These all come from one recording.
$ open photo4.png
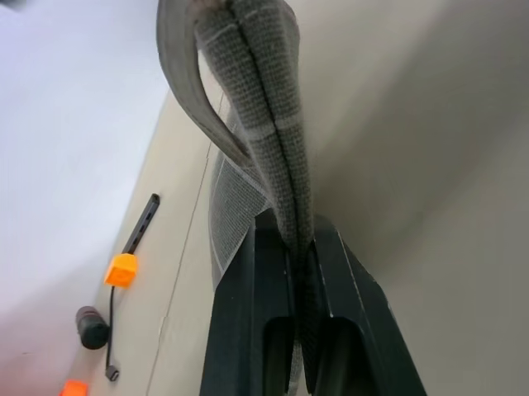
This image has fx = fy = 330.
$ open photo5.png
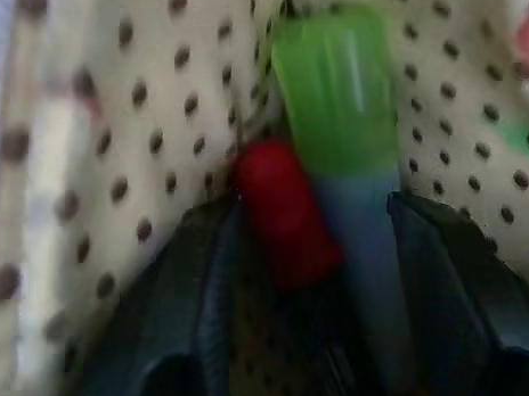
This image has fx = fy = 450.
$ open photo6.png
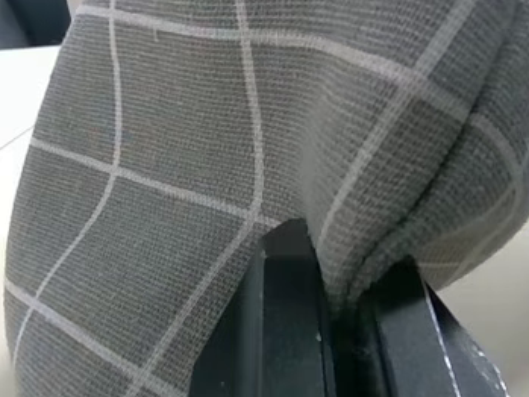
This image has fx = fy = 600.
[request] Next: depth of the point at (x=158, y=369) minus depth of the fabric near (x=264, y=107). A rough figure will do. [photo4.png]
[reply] Along the depth axis, the point at (x=158, y=369) lies beyond the fabric near (x=264, y=107) by 210 mm.
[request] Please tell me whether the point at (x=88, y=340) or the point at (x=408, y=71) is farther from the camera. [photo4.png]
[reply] Between the point at (x=88, y=340) and the point at (x=408, y=71), the object deeper in the scene is the point at (x=88, y=340).
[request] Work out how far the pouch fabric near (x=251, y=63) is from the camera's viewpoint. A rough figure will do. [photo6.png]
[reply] Looking through the camera, the pouch fabric near (x=251, y=63) is about 107 mm away.
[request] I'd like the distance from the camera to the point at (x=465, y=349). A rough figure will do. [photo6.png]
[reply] The range from the camera to the point at (x=465, y=349) is 64 mm.
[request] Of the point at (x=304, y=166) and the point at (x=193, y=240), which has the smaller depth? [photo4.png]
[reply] Between the point at (x=304, y=166) and the point at (x=193, y=240), the one that comes first in depth is the point at (x=304, y=166).
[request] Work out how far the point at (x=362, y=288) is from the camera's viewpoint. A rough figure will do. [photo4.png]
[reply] The distance from the camera to the point at (x=362, y=288) is 62 mm.
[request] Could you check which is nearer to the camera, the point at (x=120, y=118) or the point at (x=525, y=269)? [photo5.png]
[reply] Of the point at (x=120, y=118) and the point at (x=525, y=269), nearest the camera position is the point at (x=120, y=118).
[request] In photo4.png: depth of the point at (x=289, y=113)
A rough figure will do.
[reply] The point at (x=289, y=113) is at a depth of 59 mm.
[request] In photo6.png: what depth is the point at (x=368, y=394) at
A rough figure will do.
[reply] As far as I can tell, the point at (x=368, y=394) is 63 mm from the camera.
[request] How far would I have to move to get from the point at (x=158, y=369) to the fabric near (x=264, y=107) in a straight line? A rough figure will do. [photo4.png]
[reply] The fabric near (x=264, y=107) lies at a distance from the point at (x=158, y=369) of about 278 mm.
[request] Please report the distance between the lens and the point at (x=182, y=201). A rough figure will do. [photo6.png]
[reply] The estimated depth of the point at (x=182, y=201) from the camera is 116 mm.
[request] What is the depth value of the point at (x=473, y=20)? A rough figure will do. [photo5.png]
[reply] As far as I can tell, the point at (x=473, y=20) is 72 mm from the camera.
